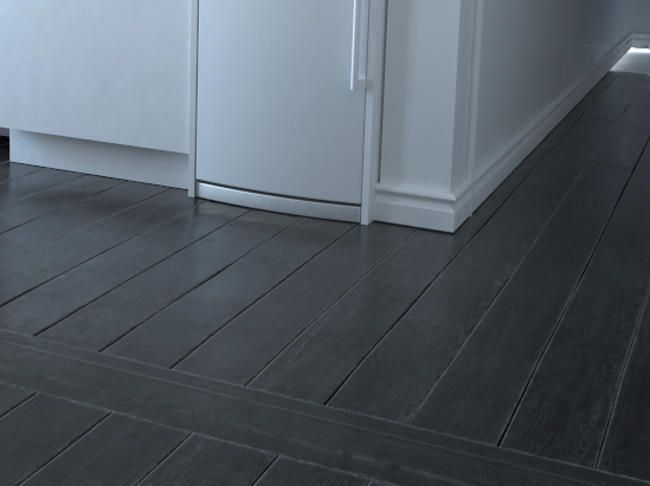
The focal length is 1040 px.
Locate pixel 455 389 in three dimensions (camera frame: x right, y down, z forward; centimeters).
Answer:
(26, 29, 221)

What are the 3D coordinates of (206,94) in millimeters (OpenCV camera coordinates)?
(-379, -473, 3302)

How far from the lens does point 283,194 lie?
3.28m

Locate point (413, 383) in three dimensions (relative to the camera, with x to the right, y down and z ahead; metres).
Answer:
(0.18, 0.28, 2.23)

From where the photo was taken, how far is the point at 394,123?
3.17m

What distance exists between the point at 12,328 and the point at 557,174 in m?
2.21

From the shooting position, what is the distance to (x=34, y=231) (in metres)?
3.04

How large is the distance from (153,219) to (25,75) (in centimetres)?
82

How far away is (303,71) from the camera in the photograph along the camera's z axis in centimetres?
313

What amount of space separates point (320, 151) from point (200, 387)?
120cm

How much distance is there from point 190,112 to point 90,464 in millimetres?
1669

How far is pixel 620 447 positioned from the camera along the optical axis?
2.02 metres

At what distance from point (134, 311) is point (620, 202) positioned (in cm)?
181

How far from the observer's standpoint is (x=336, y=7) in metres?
3.04

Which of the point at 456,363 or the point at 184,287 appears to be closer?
the point at 456,363

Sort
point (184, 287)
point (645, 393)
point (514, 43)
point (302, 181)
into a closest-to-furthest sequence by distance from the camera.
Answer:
point (645, 393) < point (184, 287) < point (302, 181) < point (514, 43)

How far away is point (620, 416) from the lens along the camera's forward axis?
2.13m

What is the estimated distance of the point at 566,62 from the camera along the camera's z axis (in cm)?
492

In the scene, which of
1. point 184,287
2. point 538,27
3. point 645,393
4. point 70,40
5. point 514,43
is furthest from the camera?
point 538,27

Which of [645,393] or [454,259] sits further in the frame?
[454,259]

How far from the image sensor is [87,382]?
216 centimetres

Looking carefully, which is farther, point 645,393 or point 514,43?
point 514,43

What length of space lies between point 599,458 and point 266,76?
1.64m
